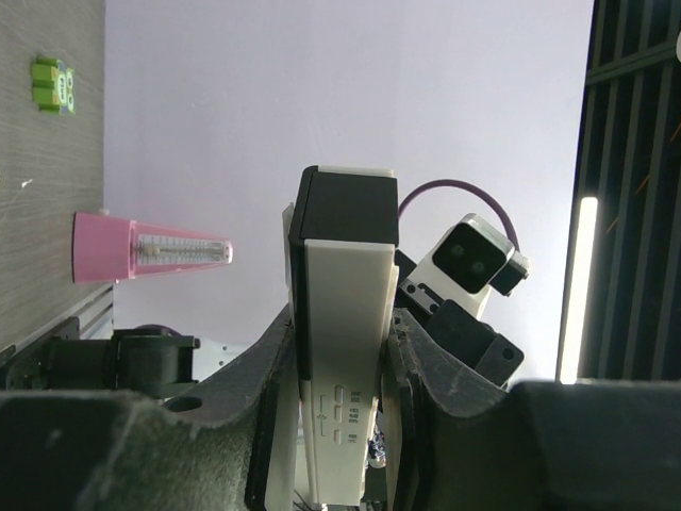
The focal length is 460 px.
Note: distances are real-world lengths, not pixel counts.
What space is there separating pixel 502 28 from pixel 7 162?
0.866 metres

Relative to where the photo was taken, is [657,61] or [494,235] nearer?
[494,235]

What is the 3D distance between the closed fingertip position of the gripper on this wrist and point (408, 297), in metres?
0.162

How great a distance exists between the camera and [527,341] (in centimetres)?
100.4

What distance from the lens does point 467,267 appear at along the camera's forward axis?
12.25 inches

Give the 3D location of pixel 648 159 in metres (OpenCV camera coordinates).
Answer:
(1.473, -0.461, 2.130)

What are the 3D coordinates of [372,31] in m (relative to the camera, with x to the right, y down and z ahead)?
(0.060, -0.412, 0.840)

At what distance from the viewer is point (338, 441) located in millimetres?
148

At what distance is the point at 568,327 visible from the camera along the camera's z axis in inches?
98.62

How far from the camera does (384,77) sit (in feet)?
2.808

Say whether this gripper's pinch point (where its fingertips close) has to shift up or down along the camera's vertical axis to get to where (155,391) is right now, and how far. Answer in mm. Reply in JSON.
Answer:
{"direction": "down", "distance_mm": 124}

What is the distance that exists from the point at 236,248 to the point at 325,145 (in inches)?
9.72

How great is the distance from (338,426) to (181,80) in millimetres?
768

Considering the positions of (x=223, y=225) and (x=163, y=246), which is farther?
(x=223, y=225)

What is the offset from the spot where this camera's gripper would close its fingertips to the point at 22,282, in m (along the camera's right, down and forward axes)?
(-0.312, 0.008, 0.306)

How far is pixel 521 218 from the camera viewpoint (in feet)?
3.155

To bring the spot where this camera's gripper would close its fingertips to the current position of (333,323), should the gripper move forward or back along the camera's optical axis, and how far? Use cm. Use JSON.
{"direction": "back", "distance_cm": 3.8}

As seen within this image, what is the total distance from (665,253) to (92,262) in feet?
7.826

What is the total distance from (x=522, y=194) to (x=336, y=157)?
0.408 m

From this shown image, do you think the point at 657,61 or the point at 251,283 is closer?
the point at 251,283

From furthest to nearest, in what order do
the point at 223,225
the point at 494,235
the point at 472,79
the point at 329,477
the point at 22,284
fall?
the point at 472,79 > the point at 223,225 > the point at 22,284 > the point at 494,235 > the point at 329,477

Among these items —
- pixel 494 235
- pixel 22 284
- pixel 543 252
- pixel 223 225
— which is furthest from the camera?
pixel 543 252

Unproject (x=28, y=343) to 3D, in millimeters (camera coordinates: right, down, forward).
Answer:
(-317, 89, 475)

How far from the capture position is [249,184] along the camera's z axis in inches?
32.40

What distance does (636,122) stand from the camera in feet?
6.856

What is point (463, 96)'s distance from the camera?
0.896 meters

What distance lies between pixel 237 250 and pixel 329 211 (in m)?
0.753
